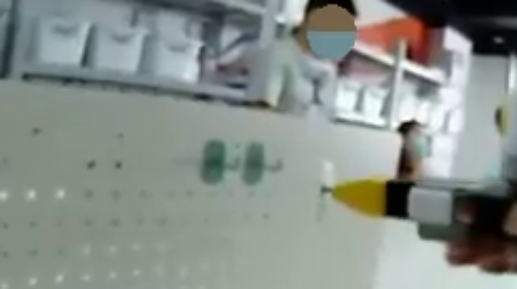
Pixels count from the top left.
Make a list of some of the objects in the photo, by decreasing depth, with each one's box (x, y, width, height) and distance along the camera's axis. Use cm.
1. white storage bin: [359, 86, 31, 32], 382.7 cm
2. white storage bin: [141, 34, 62, 48], 236.7 cm
3. grey metal shelf: [23, 63, 224, 40], 228.9 cm
4. white storage bin: [89, 25, 59, 49], 210.3 cm
5. white storage bin: [34, 17, 59, 48], 187.7 cm
6. green plastic part: [241, 143, 25, 43], 48.1 cm
7. green plastic part: [200, 139, 28, 47], 44.0 cm

